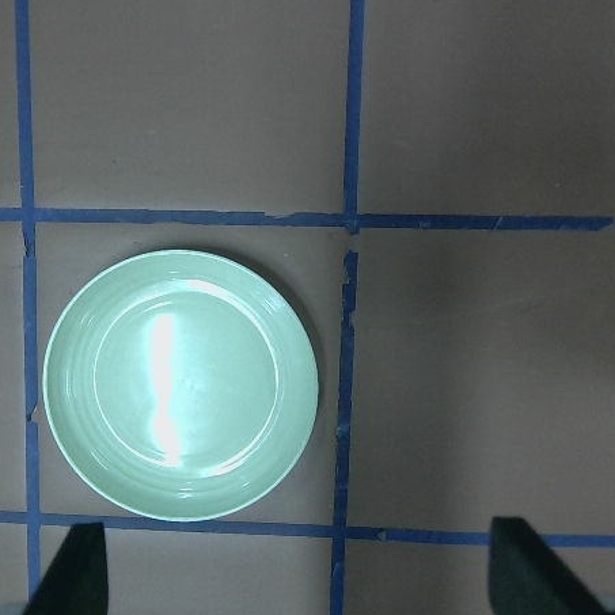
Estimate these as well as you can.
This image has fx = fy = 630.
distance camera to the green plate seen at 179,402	483 millimeters
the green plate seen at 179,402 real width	207 millimeters
